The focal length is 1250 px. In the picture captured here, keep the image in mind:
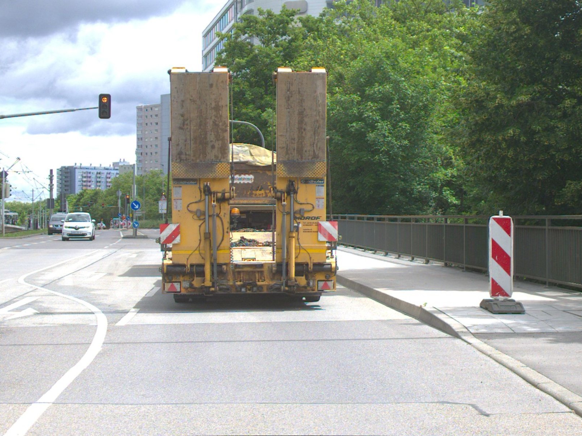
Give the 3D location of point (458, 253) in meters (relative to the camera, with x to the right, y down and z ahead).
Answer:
(3.88, 0.81, 28.93)

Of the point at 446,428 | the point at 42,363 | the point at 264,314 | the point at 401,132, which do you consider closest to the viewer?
the point at 446,428

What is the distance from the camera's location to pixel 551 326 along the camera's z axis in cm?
1473

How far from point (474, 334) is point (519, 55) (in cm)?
993

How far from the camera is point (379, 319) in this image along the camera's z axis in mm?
16970

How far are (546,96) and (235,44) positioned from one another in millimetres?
51695

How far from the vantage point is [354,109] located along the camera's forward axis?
5428cm

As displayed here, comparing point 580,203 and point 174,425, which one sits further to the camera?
point 580,203

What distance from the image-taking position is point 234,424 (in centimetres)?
878

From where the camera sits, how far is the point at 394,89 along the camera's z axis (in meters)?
53.0

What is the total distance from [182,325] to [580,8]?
1065 centimetres

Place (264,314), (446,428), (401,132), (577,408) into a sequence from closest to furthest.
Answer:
(446,428) < (577,408) < (264,314) < (401,132)

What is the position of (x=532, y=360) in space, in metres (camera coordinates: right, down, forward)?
(2.32, 1.37, 12.01)

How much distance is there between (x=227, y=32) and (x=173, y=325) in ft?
192

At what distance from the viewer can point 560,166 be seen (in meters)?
22.2

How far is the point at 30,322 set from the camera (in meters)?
16.7

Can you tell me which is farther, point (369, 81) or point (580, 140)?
point (369, 81)

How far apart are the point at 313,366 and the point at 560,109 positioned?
14.0 m

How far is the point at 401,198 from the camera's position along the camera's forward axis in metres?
54.2

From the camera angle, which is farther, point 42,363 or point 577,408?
point 42,363

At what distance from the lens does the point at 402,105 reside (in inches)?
2099

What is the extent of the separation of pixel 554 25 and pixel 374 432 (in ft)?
51.2

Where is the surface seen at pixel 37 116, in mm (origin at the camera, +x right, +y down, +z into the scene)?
(-10691, -4277, 52507)
